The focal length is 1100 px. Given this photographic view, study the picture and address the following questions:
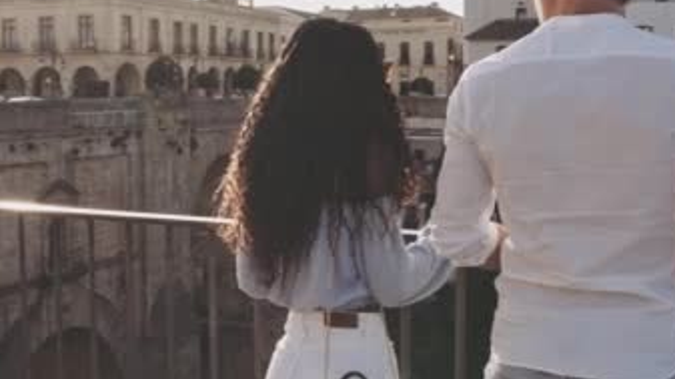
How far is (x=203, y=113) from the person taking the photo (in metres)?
30.0

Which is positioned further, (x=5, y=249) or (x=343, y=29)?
(x=5, y=249)

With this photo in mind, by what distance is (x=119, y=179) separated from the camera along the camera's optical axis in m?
25.8

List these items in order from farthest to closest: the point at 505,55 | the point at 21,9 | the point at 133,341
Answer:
1. the point at 21,9
2. the point at 133,341
3. the point at 505,55

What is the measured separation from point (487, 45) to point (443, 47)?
31701mm

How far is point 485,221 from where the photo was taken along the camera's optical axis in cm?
238

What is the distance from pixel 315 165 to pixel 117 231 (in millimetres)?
21678

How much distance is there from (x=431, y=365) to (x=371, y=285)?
26.6 m

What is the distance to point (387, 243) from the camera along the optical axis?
2.53 meters

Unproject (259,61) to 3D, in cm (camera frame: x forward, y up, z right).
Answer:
(7395, 865, -528)

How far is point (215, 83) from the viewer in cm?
6553

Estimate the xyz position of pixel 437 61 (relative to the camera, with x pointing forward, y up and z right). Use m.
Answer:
(79.08, 9.14, 7.10)

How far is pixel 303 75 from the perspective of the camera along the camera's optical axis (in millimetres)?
2465

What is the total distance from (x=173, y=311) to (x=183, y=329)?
16.8 metres

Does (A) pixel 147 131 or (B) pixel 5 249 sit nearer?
(B) pixel 5 249

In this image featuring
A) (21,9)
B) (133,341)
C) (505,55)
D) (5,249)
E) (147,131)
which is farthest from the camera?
(21,9)

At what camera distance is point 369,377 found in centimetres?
251

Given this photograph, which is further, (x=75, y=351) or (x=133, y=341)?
(x=75, y=351)

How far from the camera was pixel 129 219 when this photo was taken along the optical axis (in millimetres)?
3495

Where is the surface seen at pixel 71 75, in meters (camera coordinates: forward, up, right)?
(56.85, 6.00, -13.98)

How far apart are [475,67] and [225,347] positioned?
26100 mm

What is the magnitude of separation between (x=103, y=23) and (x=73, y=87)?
385cm

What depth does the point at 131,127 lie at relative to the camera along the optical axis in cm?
2617
